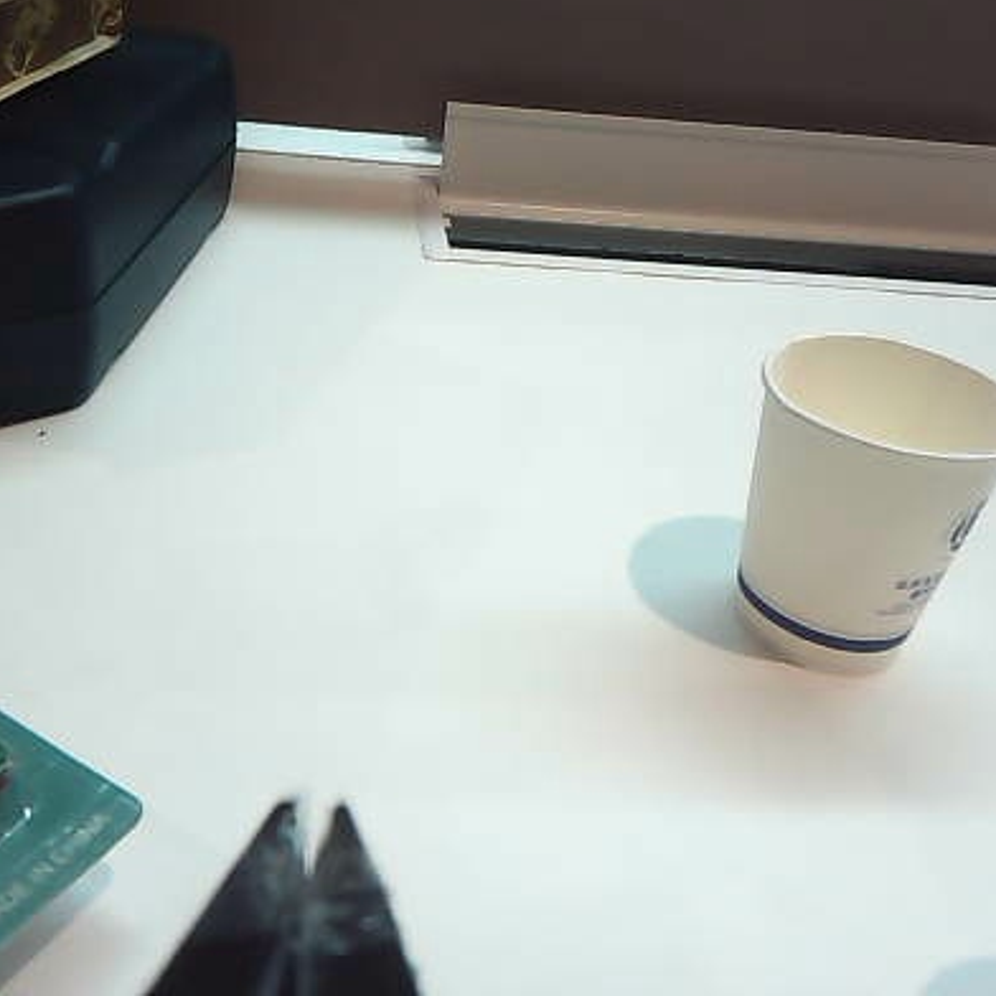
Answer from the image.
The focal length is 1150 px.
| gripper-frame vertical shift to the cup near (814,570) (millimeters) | down 128 |
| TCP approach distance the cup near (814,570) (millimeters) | 203 |
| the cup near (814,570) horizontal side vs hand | right |
